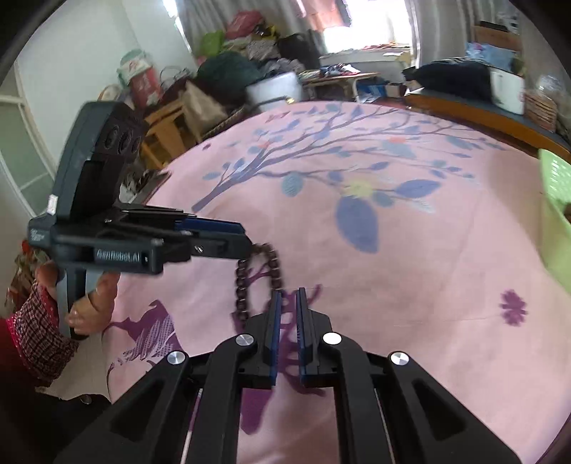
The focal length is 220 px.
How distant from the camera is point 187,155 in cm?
50.3

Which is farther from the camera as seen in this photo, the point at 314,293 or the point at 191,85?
the point at 191,85

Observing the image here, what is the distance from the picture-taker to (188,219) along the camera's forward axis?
0.171 meters

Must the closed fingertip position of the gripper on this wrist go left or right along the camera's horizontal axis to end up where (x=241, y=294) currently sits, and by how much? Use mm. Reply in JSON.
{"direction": "left", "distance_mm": 36}

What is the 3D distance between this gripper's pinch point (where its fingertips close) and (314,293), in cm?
2.3

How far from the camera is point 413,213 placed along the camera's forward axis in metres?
0.162

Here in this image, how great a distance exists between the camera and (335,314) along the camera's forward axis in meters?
0.129

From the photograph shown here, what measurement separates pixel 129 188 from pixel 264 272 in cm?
176.0

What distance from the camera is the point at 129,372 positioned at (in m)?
0.136

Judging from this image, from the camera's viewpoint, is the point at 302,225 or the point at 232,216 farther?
the point at 232,216

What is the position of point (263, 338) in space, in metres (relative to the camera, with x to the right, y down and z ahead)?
(-0.010, 0.038, 0.083)

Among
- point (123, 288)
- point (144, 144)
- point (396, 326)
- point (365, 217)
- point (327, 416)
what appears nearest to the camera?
point (327, 416)

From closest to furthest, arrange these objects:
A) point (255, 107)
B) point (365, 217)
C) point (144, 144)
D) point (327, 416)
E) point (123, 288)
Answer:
point (327, 416)
point (365, 217)
point (123, 288)
point (144, 144)
point (255, 107)

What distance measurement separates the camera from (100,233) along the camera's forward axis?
0.303 feet

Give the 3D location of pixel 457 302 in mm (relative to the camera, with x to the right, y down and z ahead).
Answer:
(106, 37, 103)

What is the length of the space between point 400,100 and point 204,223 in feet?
5.957

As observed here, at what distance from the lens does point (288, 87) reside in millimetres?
1432

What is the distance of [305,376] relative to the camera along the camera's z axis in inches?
2.63

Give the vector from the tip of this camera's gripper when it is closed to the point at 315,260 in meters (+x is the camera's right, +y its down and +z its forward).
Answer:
(0.020, -0.024, 0.033)

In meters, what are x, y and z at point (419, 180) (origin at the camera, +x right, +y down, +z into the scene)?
(0.134, -0.064, 0.187)

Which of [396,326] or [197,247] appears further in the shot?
[197,247]

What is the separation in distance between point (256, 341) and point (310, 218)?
0.136 metres

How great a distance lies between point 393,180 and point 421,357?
0.554ft

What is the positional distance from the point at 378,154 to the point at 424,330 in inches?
8.45

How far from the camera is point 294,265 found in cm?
16.5

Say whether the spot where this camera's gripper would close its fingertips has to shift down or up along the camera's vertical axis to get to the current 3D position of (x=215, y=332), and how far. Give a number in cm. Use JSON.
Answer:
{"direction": "down", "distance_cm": 2.9}

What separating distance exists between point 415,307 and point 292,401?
9.0cm
